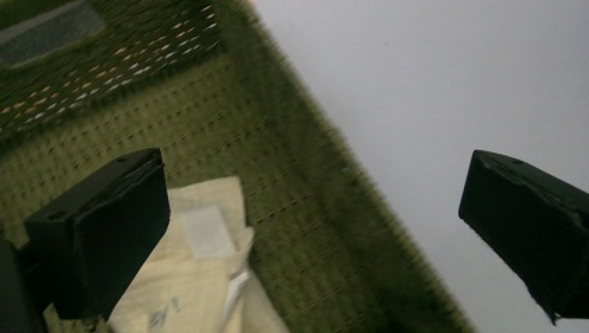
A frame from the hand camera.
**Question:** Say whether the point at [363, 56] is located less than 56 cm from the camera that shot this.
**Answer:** Yep

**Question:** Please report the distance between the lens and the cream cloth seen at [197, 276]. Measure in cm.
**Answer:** 21.5 cm

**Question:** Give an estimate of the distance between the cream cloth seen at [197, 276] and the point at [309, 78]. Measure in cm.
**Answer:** 20.4 cm

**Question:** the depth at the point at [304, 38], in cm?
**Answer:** 31.7 cm

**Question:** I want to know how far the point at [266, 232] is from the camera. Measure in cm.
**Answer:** 24.6 cm

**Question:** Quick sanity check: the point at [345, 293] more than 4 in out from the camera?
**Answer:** Yep

